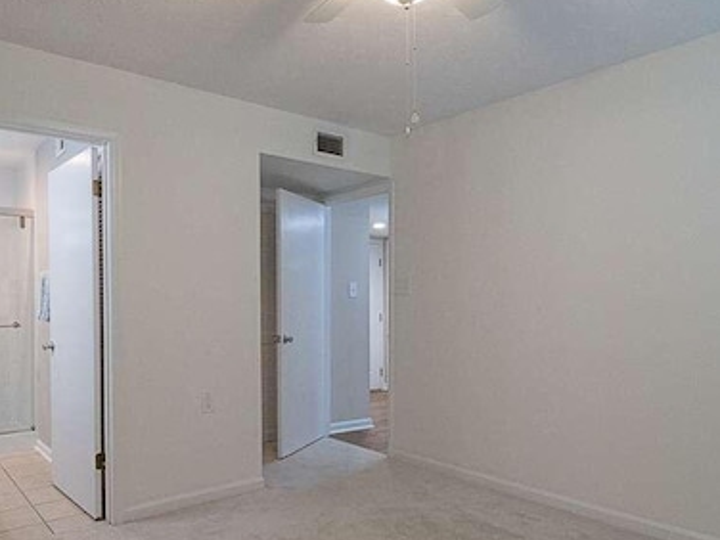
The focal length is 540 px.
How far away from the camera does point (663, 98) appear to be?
2.76 metres

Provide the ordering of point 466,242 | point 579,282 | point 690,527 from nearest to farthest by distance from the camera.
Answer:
point 690,527 < point 579,282 < point 466,242

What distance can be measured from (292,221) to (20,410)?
280 centimetres

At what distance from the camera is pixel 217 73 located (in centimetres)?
284

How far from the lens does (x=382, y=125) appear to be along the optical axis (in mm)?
3799

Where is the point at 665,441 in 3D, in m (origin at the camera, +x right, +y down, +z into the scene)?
(1.44, 0.83, 2.63)

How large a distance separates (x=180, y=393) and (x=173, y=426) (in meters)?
0.18

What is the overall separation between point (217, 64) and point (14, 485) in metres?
2.83

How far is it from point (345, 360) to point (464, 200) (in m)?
1.97

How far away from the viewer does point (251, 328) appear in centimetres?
324

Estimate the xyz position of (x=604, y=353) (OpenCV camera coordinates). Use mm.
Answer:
(1248, 446, 2876)

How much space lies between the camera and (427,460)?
12.0 feet

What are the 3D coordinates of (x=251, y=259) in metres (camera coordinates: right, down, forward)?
(-0.67, -0.05, 3.25)

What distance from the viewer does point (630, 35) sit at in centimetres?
260

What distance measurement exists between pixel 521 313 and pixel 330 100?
1.69 metres

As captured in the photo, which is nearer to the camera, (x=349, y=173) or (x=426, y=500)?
(x=426, y=500)

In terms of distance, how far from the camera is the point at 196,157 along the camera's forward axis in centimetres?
303

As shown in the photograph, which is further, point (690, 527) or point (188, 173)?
point (188, 173)

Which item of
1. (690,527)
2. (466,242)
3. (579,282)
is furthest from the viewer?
(466,242)

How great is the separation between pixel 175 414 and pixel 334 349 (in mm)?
2110

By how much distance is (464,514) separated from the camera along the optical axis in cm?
285

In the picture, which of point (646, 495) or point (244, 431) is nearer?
point (646, 495)

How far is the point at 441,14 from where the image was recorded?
2340mm
